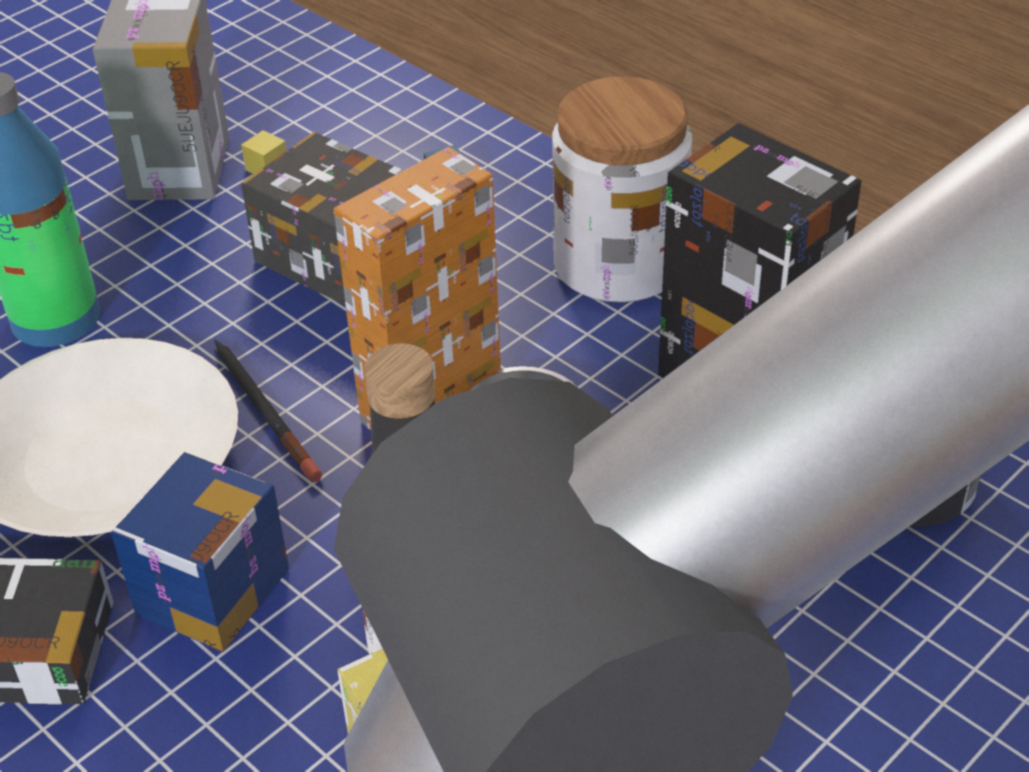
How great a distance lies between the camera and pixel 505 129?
1.248m

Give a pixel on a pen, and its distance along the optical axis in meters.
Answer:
(268, 413), 1.014 meters

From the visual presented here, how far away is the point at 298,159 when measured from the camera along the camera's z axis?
1.109 m

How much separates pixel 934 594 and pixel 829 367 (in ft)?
1.651

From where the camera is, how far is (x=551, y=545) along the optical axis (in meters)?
0.447

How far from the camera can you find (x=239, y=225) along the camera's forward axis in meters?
1.169

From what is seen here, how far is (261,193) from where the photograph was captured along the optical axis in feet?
3.555

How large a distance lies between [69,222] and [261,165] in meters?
0.199

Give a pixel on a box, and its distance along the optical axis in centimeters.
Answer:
(163,98), 113.2 centimeters

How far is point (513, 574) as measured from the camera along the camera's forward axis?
0.445m

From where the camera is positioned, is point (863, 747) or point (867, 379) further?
point (863, 747)

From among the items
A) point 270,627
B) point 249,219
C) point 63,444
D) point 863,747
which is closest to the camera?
point 863,747

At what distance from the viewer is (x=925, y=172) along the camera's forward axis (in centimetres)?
235.8

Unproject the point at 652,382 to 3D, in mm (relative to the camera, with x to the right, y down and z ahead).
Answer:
(88, -2, 1038)

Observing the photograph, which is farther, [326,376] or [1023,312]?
[326,376]

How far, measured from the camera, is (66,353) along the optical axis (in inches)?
40.91

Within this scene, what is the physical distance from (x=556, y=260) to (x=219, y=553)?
358 mm

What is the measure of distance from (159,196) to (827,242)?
1.683 ft

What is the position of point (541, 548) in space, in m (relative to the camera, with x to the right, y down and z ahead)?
(0.007, 0.044, 0.447)
